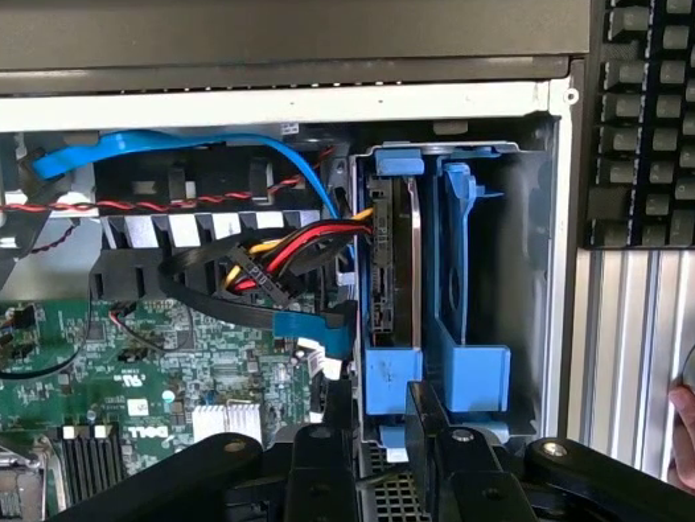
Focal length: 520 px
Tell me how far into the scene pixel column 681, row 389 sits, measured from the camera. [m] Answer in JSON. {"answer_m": 0.373}
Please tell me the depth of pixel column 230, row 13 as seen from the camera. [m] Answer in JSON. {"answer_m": 0.159}
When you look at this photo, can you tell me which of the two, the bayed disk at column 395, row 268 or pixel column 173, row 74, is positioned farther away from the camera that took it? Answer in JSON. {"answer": "bayed disk at column 395, row 268"}
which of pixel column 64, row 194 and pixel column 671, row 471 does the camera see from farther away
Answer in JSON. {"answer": "pixel column 671, row 471"}
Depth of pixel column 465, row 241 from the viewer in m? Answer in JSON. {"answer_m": 0.215}
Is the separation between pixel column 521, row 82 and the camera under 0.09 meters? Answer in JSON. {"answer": false}
